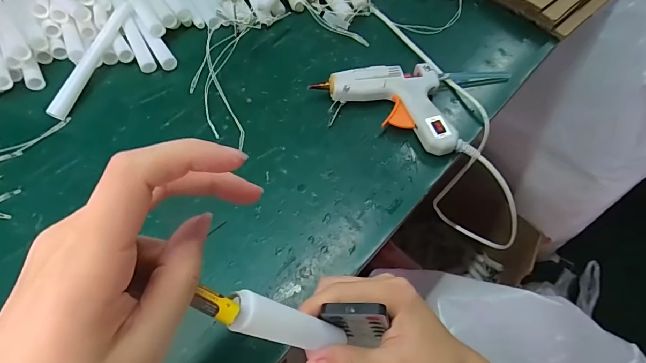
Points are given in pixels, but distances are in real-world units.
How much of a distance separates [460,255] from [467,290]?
396mm

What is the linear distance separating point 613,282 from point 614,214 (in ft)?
0.701

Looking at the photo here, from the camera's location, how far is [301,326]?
0.675 ft

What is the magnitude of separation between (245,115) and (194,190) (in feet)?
0.807

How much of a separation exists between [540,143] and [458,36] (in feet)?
1.298

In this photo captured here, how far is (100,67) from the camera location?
0.421 metres

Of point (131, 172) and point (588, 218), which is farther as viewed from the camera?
point (588, 218)

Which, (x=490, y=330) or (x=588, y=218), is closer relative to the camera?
(x=490, y=330)

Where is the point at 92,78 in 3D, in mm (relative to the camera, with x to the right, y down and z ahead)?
(-256, -114, 415)

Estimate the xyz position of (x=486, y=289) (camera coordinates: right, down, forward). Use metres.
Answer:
(0.284, 0.189, 0.651)

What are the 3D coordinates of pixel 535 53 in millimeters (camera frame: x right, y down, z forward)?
(253, -153, 446)

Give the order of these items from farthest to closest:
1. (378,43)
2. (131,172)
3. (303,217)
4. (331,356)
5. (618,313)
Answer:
(618,313) > (378,43) > (303,217) > (331,356) > (131,172)

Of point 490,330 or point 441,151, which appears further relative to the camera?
point 490,330

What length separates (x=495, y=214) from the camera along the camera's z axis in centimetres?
48.2

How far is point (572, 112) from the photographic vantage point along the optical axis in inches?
25.34

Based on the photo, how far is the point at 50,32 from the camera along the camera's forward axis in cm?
41.7

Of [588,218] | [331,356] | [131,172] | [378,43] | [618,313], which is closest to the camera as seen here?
[131,172]

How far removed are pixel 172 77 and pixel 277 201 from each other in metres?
0.196

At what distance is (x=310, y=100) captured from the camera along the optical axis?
0.406 m

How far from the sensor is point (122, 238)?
0.123 metres

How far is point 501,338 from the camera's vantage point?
0.636 m

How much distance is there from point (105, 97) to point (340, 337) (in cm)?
35.9

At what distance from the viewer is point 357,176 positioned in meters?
0.363
